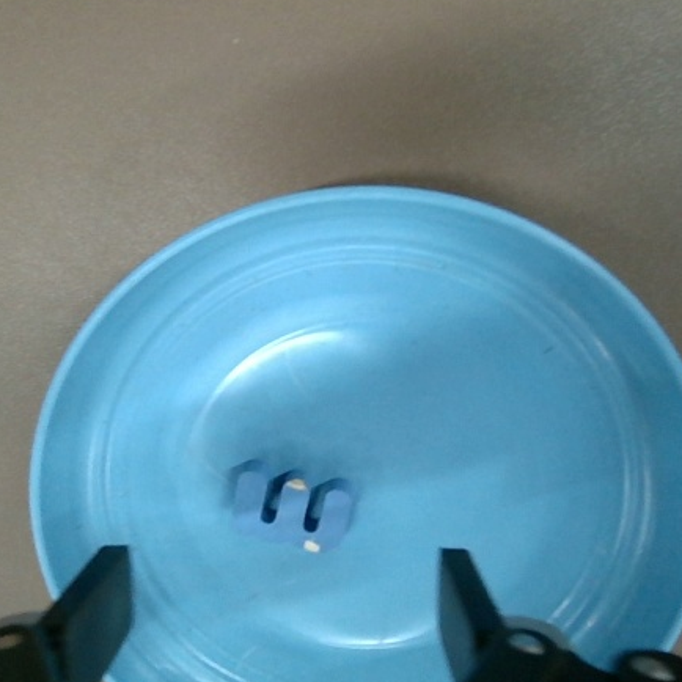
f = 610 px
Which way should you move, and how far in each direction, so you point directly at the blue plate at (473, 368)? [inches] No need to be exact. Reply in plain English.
2 inches to the right and 2 inches up should do it.
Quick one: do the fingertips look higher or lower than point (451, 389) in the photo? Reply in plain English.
The fingertips are lower in the photo.
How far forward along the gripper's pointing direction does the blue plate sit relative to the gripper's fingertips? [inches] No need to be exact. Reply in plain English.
Roughly 1 inch ahead of the tips.
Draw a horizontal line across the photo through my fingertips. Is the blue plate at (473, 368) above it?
Yes.
